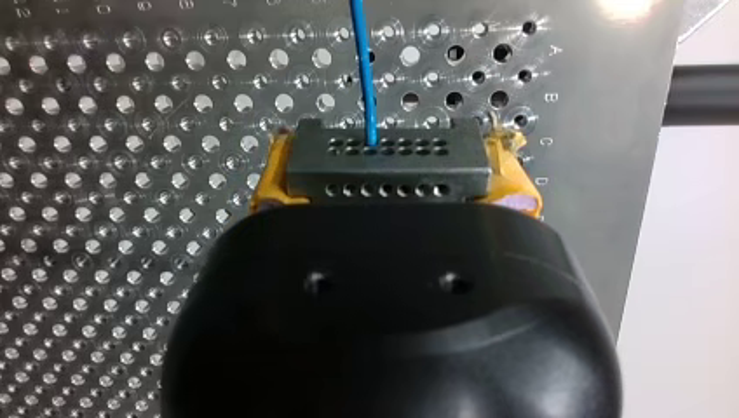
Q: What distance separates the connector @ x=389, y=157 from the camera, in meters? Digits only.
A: 0.126
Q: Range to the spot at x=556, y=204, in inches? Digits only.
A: 10.2
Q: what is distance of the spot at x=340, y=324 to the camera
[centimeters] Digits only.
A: 7.2
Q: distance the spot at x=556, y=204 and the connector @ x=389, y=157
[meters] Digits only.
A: 0.160
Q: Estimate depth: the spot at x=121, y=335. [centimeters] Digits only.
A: 32.8
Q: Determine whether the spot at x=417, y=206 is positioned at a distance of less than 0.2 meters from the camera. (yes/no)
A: yes
